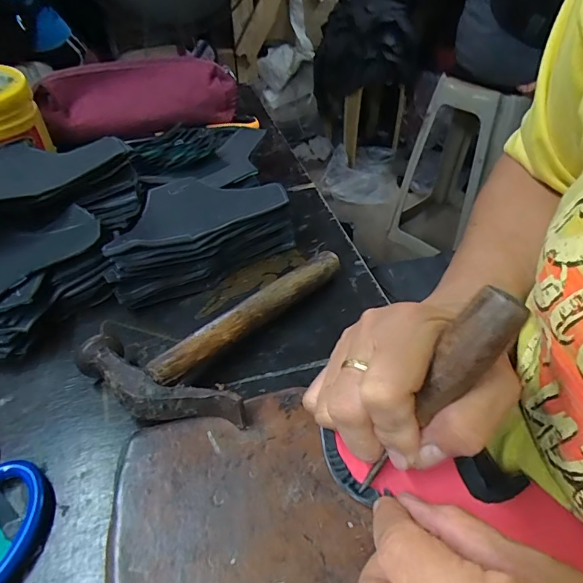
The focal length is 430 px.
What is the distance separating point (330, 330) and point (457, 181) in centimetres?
146.7

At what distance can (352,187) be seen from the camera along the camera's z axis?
5.767 feet

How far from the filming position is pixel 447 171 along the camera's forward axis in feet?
5.12

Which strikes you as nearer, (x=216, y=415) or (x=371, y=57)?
(x=216, y=415)

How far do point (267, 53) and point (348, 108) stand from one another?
0.45 m

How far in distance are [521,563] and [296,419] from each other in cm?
12.2

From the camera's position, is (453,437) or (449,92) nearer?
(453,437)

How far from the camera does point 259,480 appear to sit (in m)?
0.22

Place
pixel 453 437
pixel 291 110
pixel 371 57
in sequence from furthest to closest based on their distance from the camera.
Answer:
pixel 291 110, pixel 371 57, pixel 453 437

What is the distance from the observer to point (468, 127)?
144.5cm

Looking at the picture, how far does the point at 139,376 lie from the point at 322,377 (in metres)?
0.10

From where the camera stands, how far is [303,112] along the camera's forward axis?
1.89 meters

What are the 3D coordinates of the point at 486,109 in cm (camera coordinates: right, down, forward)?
(49.5, -46.4, 110.5)

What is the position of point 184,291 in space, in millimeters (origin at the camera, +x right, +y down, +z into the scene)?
(-83, 0, 337)

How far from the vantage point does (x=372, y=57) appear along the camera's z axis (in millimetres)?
1504

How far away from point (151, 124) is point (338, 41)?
1182 millimetres

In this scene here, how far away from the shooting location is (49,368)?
293 millimetres

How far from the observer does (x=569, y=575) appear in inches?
5.55

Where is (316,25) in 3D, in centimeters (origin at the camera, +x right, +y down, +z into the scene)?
(9.5, -99.3, 162.5)

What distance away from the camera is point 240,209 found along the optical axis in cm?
35.3

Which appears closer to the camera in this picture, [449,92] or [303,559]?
[303,559]

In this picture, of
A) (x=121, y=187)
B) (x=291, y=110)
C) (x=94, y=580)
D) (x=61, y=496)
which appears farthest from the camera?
(x=291, y=110)

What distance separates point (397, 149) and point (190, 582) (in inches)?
72.97
